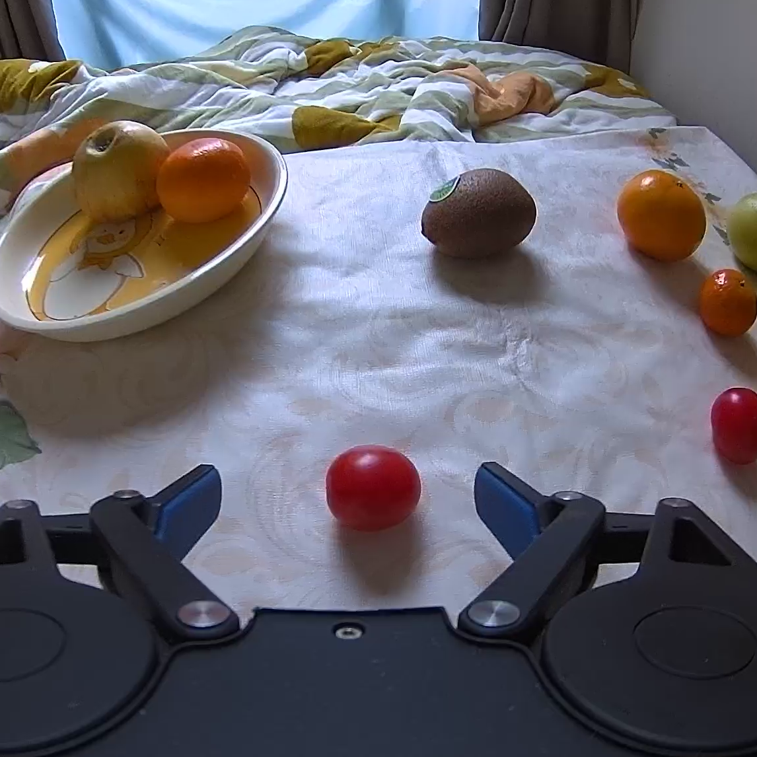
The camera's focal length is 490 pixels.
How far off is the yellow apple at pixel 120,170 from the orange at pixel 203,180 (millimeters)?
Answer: 58 millimeters.
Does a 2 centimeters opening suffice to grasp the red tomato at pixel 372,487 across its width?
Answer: Nope.
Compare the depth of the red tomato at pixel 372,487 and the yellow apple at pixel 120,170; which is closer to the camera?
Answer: The red tomato.
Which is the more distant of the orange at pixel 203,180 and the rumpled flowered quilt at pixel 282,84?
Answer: The rumpled flowered quilt.
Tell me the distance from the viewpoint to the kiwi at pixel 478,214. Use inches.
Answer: 9.2 inches.
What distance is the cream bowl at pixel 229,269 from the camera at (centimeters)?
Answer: 23.1 centimeters.
